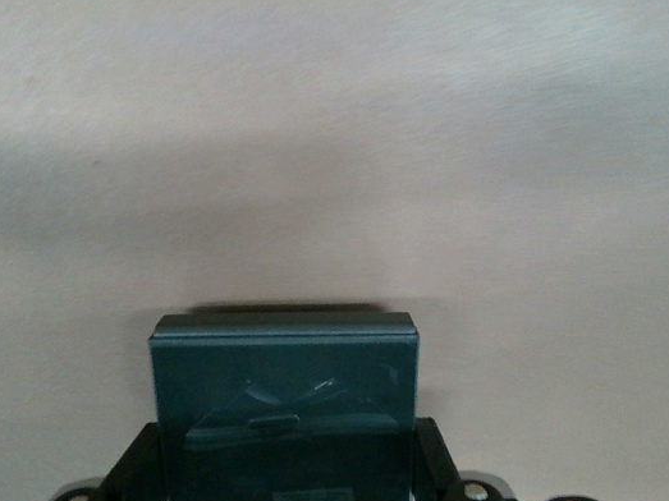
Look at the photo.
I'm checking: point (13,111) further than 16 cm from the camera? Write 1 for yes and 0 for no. 0
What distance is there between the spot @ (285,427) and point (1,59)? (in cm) ~12.0 cm
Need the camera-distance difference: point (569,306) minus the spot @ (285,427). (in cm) The gap is 2.5 cm.
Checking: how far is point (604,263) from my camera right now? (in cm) That's 15.3 cm.
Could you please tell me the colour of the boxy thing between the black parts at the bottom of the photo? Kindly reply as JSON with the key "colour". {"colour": "dark teal"}
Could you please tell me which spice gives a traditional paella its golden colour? Saffron
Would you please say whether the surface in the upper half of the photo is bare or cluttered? Mostly bare
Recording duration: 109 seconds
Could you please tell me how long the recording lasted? 109 seconds
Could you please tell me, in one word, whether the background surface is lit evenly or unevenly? Unevenly
